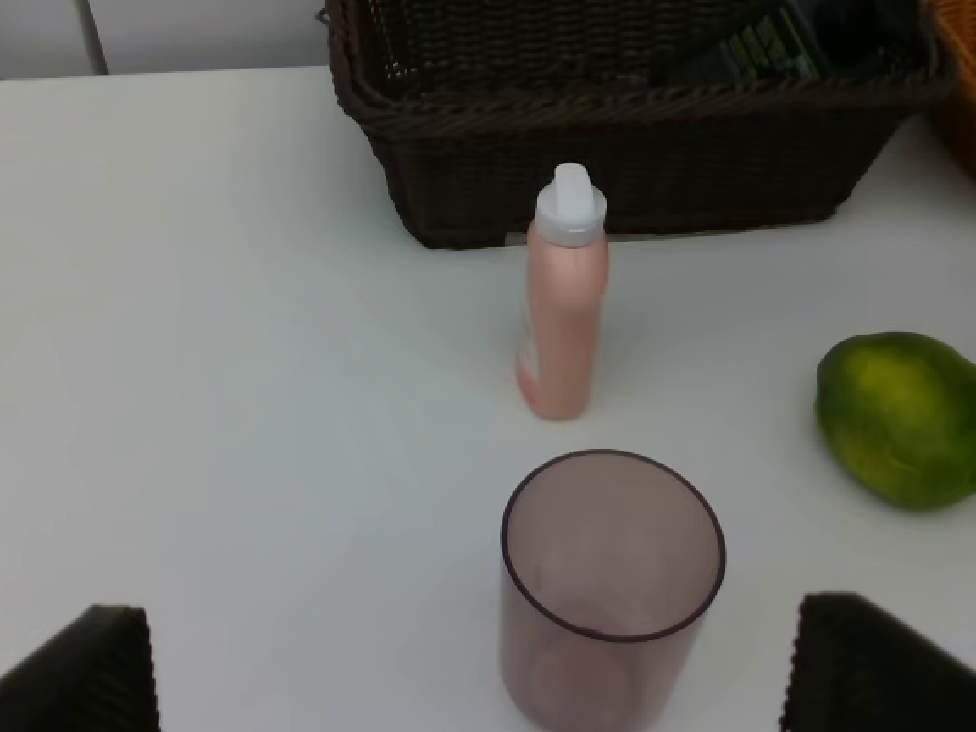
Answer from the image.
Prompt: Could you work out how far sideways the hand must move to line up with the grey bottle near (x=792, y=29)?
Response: Probably 16.1 centimetres right.

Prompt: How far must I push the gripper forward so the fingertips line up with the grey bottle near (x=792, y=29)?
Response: Still 40.4 centimetres.

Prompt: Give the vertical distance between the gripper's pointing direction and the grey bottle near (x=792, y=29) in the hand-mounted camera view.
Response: Looks like 3.8 centimetres up.

